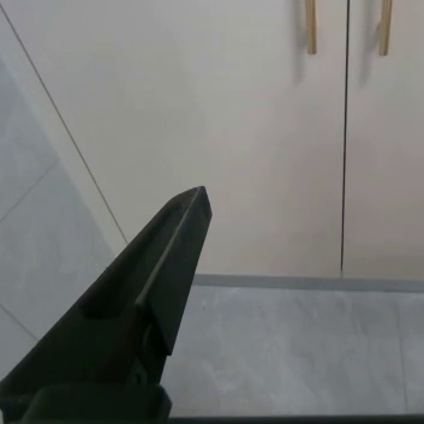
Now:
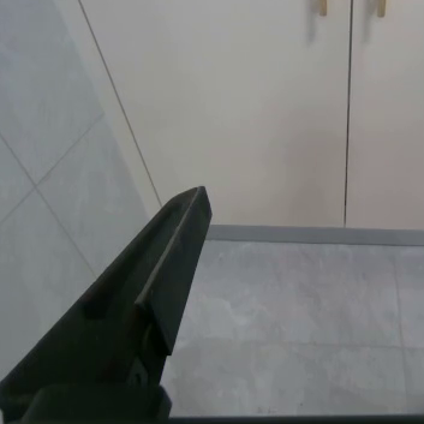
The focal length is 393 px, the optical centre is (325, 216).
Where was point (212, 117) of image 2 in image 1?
[184, 164]
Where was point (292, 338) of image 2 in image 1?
[282, 408]
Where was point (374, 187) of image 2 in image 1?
[374, 238]
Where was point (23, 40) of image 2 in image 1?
out of view
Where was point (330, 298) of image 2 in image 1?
[326, 357]
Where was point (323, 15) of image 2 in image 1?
[313, 53]
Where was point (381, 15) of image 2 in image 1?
[383, 53]
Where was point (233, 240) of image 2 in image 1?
[218, 286]
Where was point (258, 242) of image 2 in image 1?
[246, 287]
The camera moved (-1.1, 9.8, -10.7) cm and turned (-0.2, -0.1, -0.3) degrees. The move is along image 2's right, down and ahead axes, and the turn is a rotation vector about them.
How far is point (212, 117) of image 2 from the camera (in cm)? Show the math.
Same point in image 1: (184, 164)
Lens distortion: small
Without the rotation = (184, 164) rotated by (0.2, 0.1, 0.3) degrees = (185, 162)
Disparity in y = 162 - 117 = 45 px
Pixels from centre = 162 - 216 = -54 px
Depth = (focal length · move down - pixels from centre · move ahead) / disparity = (393 · 9.8 - (-54) · (-10.7)) / 45 = (3851.4 - 577.8) / 45 = 3273.6 / 45 = 72.7 cm
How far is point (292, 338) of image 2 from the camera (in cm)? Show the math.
Same point in image 1: (282, 408)
Lens distortion: small
Without the rotation = (282, 408) rotated by (0.2, 0.1, 0.3) degrees = (282, 406)
Disparity in y = 406 - 338 = 68 px
Pixels from centre = 406 - 216 = 190 px
Depth = (focal length · move down - pixels from centre · move ahead) / disparity = (393 · 9.8 - 190 · (-10.7)) / 68 = (3851.4 - (-2033)) / 68 = 5884.4 / 68 = 86.5 cm
